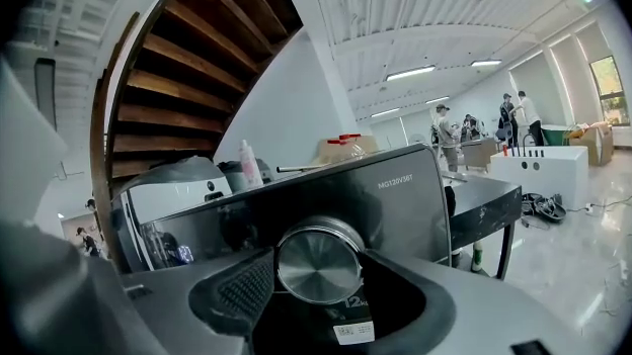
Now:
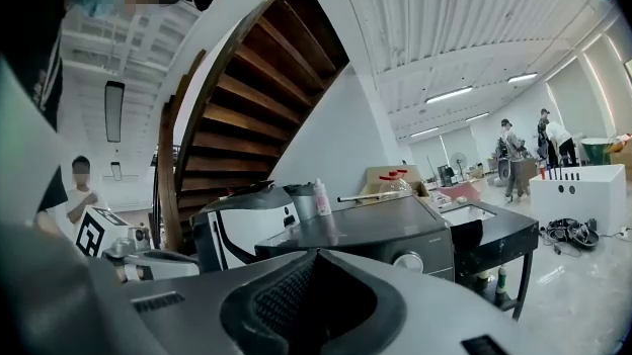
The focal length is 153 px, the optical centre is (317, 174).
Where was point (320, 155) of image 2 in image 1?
[268, 127]
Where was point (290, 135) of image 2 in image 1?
[234, 106]
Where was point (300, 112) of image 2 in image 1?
[245, 80]
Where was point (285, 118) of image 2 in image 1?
[226, 86]
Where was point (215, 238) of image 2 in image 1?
[129, 224]
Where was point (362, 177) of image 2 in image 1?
[314, 150]
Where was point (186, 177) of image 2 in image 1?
[116, 161]
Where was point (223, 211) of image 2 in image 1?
[132, 189]
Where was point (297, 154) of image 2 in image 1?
[243, 128]
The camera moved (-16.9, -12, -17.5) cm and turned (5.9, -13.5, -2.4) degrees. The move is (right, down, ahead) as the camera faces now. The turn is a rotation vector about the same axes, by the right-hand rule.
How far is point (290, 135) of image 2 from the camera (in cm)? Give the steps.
Same point in image 1: (234, 106)
Lens distortion: too large to triangulate
Estimated depth ≈ 207.0 cm
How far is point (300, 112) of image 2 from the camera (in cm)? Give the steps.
Same point in image 1: (245, 80)
Lens distortion: too large to triangulate
Estimated depth ≈ 198.1 cm
